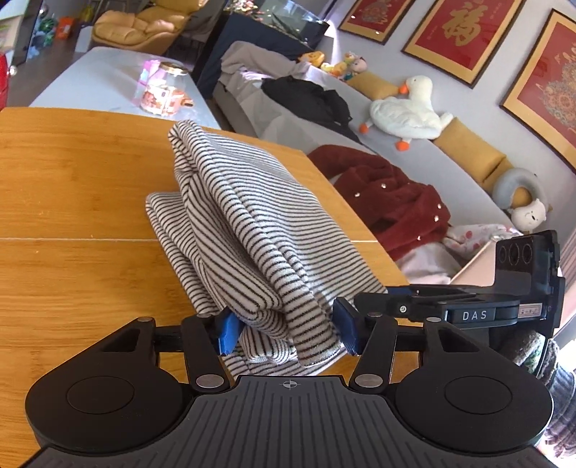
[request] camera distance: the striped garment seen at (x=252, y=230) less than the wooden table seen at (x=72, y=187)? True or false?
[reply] true
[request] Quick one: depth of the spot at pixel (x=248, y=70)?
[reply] 178.4 cm
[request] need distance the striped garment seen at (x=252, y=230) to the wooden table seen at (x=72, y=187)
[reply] 19.9 cm
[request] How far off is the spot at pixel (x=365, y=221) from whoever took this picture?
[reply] 79.0 cm
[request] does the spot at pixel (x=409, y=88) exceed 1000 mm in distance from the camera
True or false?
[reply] true
